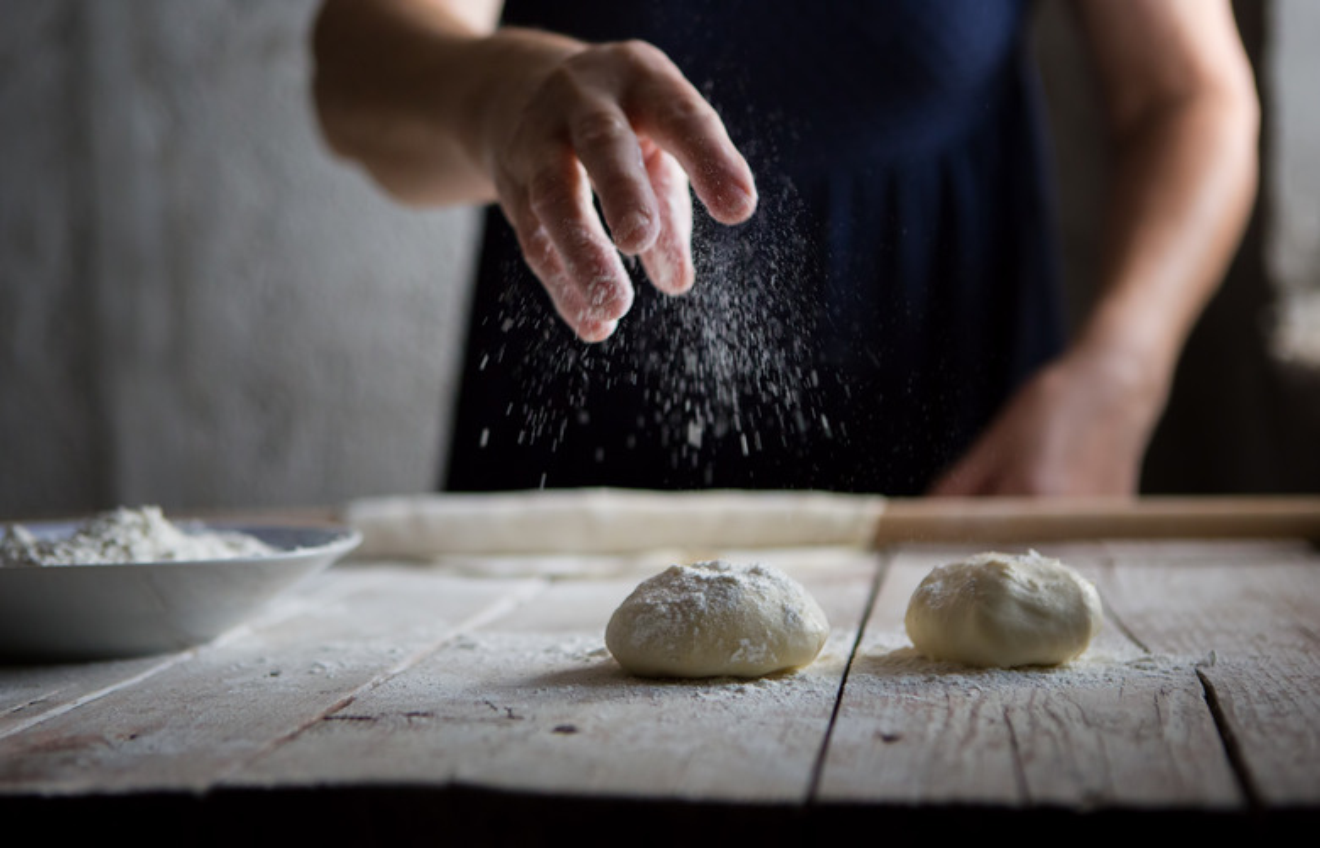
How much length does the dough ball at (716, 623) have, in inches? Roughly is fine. About 3 inches
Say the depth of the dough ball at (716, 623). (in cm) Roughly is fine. About 71 centimeters
